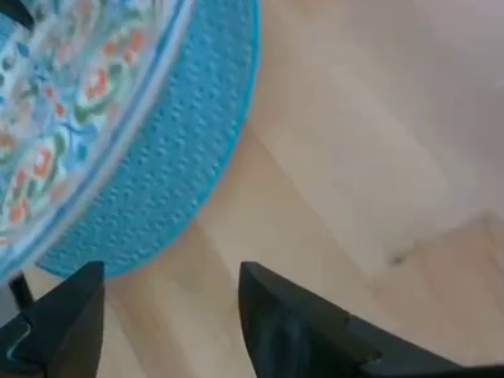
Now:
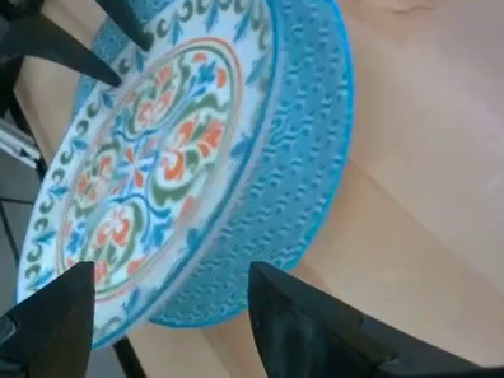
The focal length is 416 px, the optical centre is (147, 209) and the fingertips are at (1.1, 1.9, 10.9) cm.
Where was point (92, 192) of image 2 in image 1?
[10, 141]
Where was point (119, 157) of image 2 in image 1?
[38, 99]
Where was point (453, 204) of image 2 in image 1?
[332, 182]
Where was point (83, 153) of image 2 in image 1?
out of view
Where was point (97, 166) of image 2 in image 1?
[15, 115]
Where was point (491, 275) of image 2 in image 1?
[354, 249]
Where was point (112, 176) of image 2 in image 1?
[31, 118]
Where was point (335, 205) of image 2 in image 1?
[229, 170]
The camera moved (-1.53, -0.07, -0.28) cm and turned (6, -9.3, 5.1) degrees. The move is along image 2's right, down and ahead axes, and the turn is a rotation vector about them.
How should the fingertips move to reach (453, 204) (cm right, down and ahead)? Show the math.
Same point in image 1: (332, 182)
Lens distortion: small, but the parallax is too slight for a reliable depth
Depth by eye ≈ 14.4 cm
Right of the camera ≈ 10.8 cm
Down from the camera ≈ -0.2 cm
From the fingertips = (right, down, depth) - fingertips = (10.8, -0.2, 14.4) - (1.1, 1.9, 10.9) = (9.7, -2.1, 3.5) cm
Is that point where the fingertips would close? no
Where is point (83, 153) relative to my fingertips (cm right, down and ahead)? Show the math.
Same point in image 1: out of view, so can't triangulate
Depth by eye ≈ 29.4 cm
Right of the camera = (x - centre x) × depth / focal length = (83 - 147) × 29.4 / 416 = -4.5 cm
Down from the camera = (y - centre y) × depth / focal length = (153 - 209) × 29.4 / 416 = -4.0 cm
From the fingertips = (right, down, depth) - fingertips = (-4.5, -4.0, 29.4) - (1.1, 1.9, 10.9) = (-5.6, -5.9, 18.5) cm
Is that point where the fingertips would close? no
